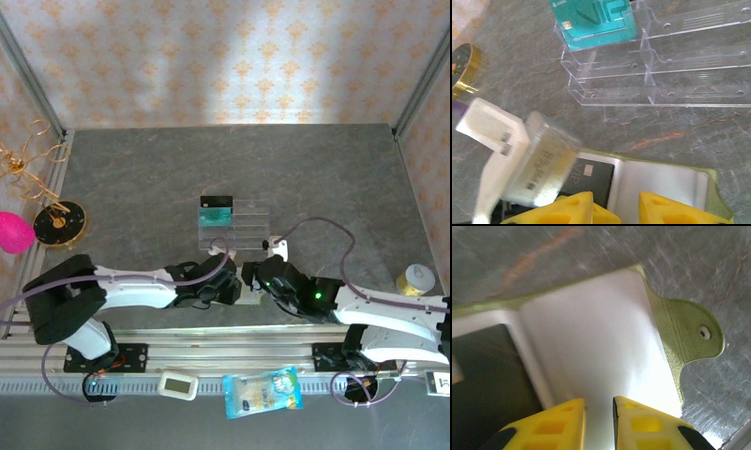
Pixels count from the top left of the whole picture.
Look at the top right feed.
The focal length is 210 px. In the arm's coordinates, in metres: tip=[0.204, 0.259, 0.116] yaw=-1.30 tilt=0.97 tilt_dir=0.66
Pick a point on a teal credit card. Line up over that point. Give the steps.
Teal credit card: at (595, 21)
Going straight down, the gripper lands at: (675, 207)
Offset right in the image ≈ -0.039 m
Offset up in the image ≈ 0.172 m
Image right, in the arm's axes = (cos(yaw), sin(yaw)) = (cos(-1.30), sin(-1.30)) = (0.267, -0.964)
Image up, in the arm's axes = (-sin(yaw), cos(yaw)) = (0.964, 0.267)
Move = offset right × image right + offset up × image up = -0.039 × (0.267, -0.964) + 0.172 × (0.964, 0.267) = (0.155, 0.084) m
New position = tip + move = (0.204, 0.259) + (0.155, 0.084) = (0.359, 0.343) m
Length of the move = √(0.155² + 0.084²) = 0.176 m
Lined up to begin with (within 0.02 m)? 0.176 ≥ 0.02, so no
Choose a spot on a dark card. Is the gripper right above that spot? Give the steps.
Dark card: at (595, 176)
Going straight down, the gripper lands at: (675, 207)
Offset right in the image ≈ -0.071 m
Offset up in the image ≈ 0.030 m
Image right, in the arm's axes = (cos(yaw), sin(yaw)) = (cos(-1.30), sin(-1.30)) = (0.267, -0.964)
Image up, in the arm's axes = (-sin(yaw), cos(yaw)) = (0.964, 0.267)
Move = offset right × image right + offset up × image up = -0.071 × (0.267, -0.964) + 0.030 × (0.964, 0.267) = (0.010, 0.076) m
New position = tip + move = (0.204, 0.259) + (0.010, 0.076) = (0.214, 0.335) m
Length of the move = √(0.010² + 0.076²) = 0.077 m
Lined up (within 0.02 m)? 0.077 ≥ 0.02, so no
